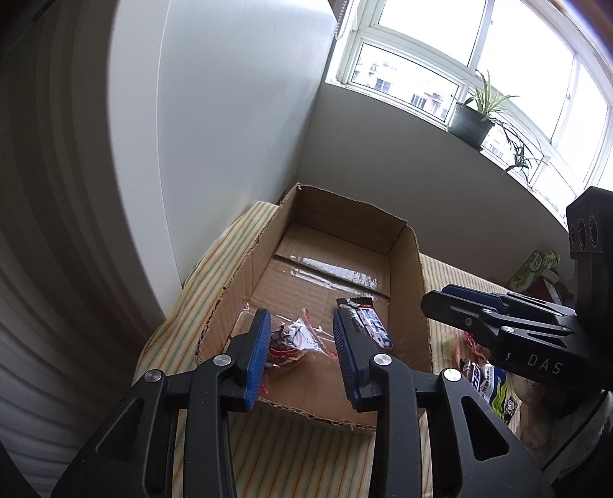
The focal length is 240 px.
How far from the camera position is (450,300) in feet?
0.468

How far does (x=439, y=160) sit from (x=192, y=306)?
751 millimetres

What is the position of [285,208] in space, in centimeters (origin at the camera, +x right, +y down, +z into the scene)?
(-2.0, -5.4, 27.2)

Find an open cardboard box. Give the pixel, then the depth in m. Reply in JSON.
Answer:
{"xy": [410, 290], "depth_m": 0.234}

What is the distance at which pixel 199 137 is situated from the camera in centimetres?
15.5

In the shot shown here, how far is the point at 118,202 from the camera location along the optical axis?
3.60 inches

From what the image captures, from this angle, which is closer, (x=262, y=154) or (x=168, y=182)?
(x=168, y=182)

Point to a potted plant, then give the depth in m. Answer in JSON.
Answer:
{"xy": [475, 118], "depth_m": 0.479}

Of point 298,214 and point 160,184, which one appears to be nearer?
point 160,184

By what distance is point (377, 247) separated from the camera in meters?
0.326

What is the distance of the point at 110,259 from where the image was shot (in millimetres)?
132

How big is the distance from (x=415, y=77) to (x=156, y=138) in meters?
1.493

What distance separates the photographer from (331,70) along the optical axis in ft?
1.831

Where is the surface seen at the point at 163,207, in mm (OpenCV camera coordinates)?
(-92, -32, 136)

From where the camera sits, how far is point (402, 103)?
1.076 meters

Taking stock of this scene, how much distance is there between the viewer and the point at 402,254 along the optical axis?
0.287 m

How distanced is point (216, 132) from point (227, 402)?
7.83 inches

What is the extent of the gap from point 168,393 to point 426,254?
3.111ft

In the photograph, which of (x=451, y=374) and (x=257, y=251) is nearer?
(x=451, y=374)
